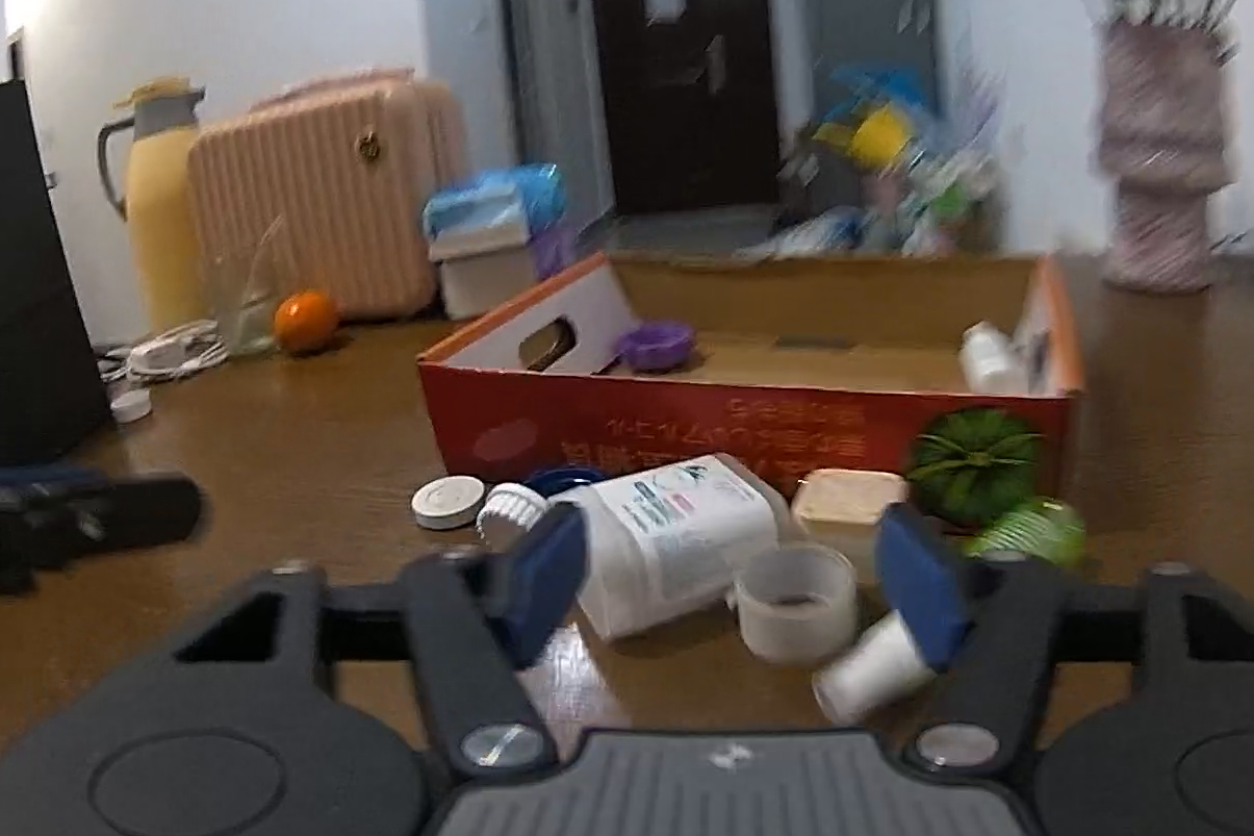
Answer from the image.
Does the tape roll have a width above 28 millimeters? Format: JSON
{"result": true}

Down or up in the picture: which way must the red box seen at column 732, row 418 go to end up at the tape roll? Format: JSON
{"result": "down"}

How must the tape roll seen at column 796, row 601 translate in the camera frame (left/right, up/down, forward/back) to arrive where the white bottle seen at column 681, row 538 is? (in mm) Positive means right and down and forward. Format: JSON
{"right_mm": -42, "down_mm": -21, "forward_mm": 10}

